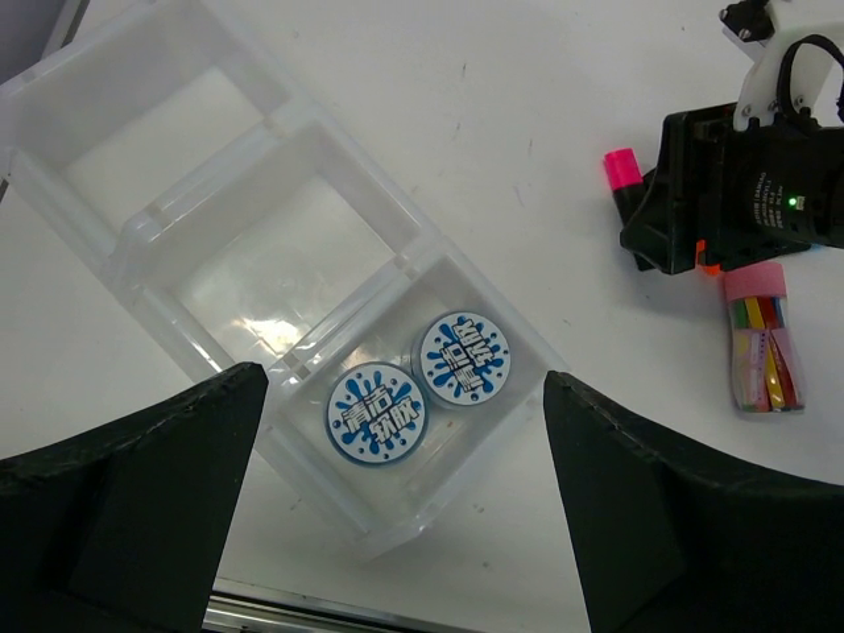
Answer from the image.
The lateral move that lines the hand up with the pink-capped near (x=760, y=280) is 27.6 cm right.
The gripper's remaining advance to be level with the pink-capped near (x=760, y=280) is 20.7 cm.
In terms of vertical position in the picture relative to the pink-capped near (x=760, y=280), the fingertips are further down.
